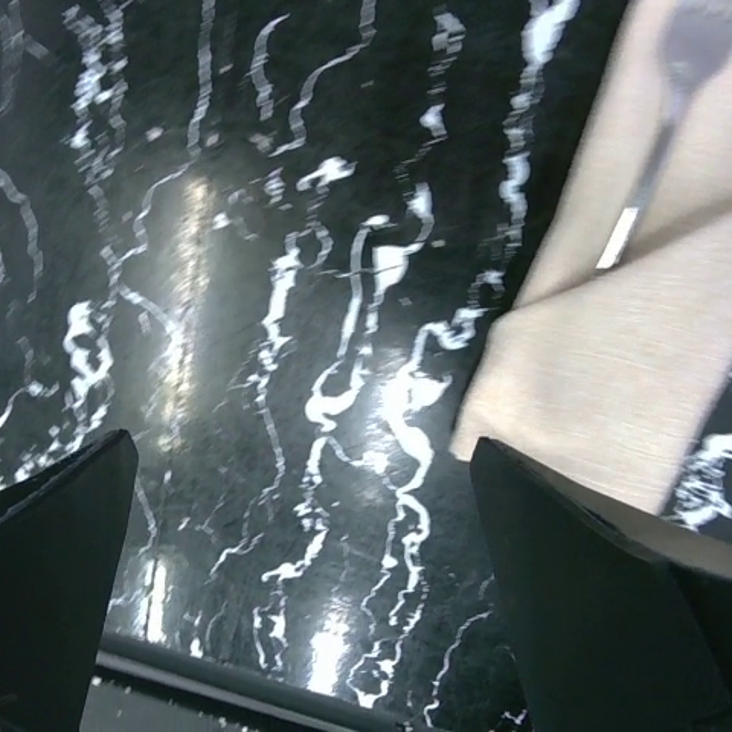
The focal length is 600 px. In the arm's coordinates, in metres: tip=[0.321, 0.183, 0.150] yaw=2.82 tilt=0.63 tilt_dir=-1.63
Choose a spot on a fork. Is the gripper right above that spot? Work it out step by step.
Fork: pixel (703, 31)
Going straight down, the gripper lands at: (356, 336)
Offset right in the picture ≈ 0.122 m
Offset up in the picture ≈ 0.118 m
Picture right, in the arm's axes = (cos(yaw), sin(yaw)) = (cos(2.82), sin(2.82)) = (-0.949, 0.316)
Picture up, in the arm's axes = (-sin(yaw), cos(yaw)) = (-0.316, -0.949)
Move = offset right * picture right + offset up * picture up = 0.122 * (-0.949, 0.316) + 0.118 * (-0.316, -0.949) = (-0.153, -0.073) m
New position = tip + move = (0.321, 0.183) + (-0.153, -0.073) = (0.168, 0.110) m
Length of the move = sqrt((-0.153)^2 + (-0.073)^2) = 0.170 m
Lined up (within 0.02 m)? 0.170 >= 0.02, so no
